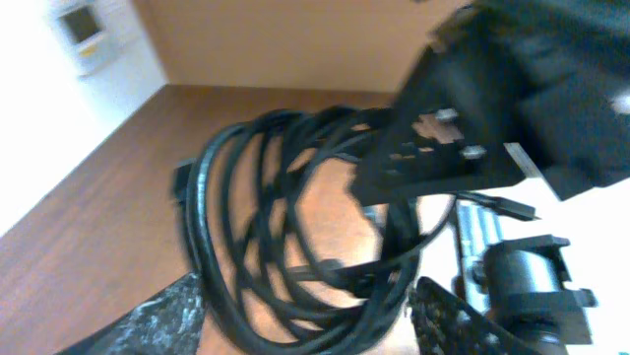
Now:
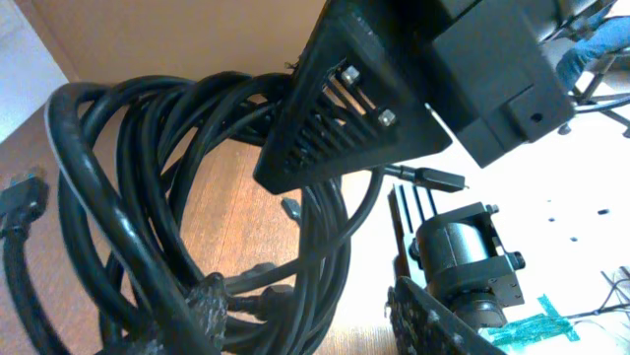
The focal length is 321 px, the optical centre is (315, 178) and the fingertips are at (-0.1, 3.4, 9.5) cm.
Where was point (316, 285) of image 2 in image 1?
[387, 287]
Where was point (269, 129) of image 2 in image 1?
[366, 152]
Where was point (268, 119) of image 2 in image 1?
[366, 144]
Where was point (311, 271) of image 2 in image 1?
[383, 275]
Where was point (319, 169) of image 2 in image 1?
[404, 188]
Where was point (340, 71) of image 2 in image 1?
[434, 112]
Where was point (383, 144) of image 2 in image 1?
[464, 174]
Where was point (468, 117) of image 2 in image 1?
[549, 161]
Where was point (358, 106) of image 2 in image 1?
[447, 141]
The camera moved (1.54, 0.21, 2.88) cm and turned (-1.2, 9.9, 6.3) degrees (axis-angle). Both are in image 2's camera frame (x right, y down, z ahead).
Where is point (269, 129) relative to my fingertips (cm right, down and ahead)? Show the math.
Same point in image 1: (366, 152)
Lens distortion: small
Without the rotation = (366, 152) rotated by (1.2, -9.9, -6.3) degrees = (307, 143)
Parallax in x = 307 − 269 = 38 px
Pixels from centre = 307 − 315 = -8 px
Depth = (focal length × move right − pixels from centre × move ahead) ÷ parallax = (321 × 1.54 − (-8) × 2.88) ÷ 38 = (494.34 − (-23.04)) ÷ 38 = 517.38 ÷ 38 = 13.6 cm
Right of the camera = (x − centre x) × depth ÷ focal length = (269 − 315) × 13.6 ÷ 321 = -1.9 cm
Down from the camera = (y − centre y) × depth ÷ focal length = (129 − 178) × 13.6 ÷ 321 = -2.1 cm
From the fingertips = (right, down, depth) − fingertips = (-1.9, -2.1, 13.6) − (-0.1, 3.4, 9.5) = (-1.8, -5.5, 4.1) cm
If I closed now, would that point be between the fingertips? no
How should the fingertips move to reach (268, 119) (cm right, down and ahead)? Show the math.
Same point in image 1: (366, 144)
Lens distortion: small
Without the rotation = (366, 144) rotated by (1.2, -9.9, -6.3) degrees = (306, 135)
Parallax in x = 306 − 268 = 38 px
Pixels from centre = 306 − 315 = -9 px
Depth = (focal length × move right − pixels from centre × move ahead) ÷ parallax = (321 × 1.54 − (-9) × 2.88) ÷ 38 = (494.34 − (-25.92)) ÷ 38 = 520.26 ÷ 38 = 13.7 cm
Right of the camera = (x − centre x) × depth ÷ focal length = (268 − 315) × 13.7 ÷ 321 = -2.0 cm
Down from the camera = (y − centre y) × depth ÷ focal length = (119 − 178) × 13.7 ÷ 321 = -2.5 cm
From the fingertips = (right, down, depth) − fingertips = (-2.0, -2.5, 13.7) − (-0.1, 3.4, 9.5) = (-1.9, -5.9, 4.2) cm
If I closed now, would that point be between the fingertips? no
